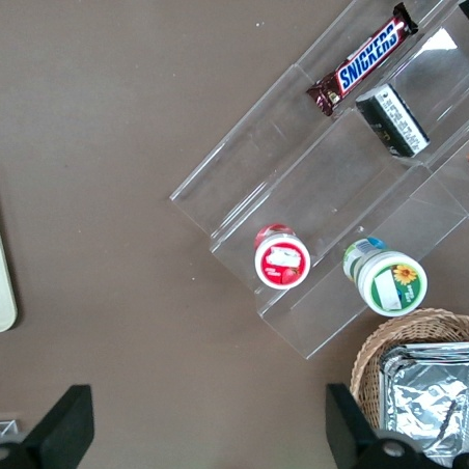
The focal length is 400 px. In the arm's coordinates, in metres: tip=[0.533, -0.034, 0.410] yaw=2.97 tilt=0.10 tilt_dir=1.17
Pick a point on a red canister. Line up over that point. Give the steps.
Red canister: pixel (282, 258)
Going straight down, the gripper lands at: (235, 231)
Offset right in the picture: about 0.050 m
Offset up in the picture: about -0.012 m
Picture right, in the arm's axes = (cos(yaw), sin(yaw)) = (cos(2.97), sin(2.97)) = (-0.985, 0.171)
Picture up, in the arm's axes = (-sin(yaw), cos(yaw)) = (-0.171, -0.985)
Move = offset right * picture right + offset up * picture up = 0.050 * (-0.985, 0.171) + (-0.012) * (-0.171, -0.985) = (-0.047, 0.020) m
Target = tip + move = (0.533, -0.034) + (-0.047, 0.020) = (0.486, -0.014) m
Length of the move = sqrt((-0.047)^2 + 0.020^2) = 0.051 m
Lined up before the move (within 0.02 m)? 0.051 >= 0.02, so no
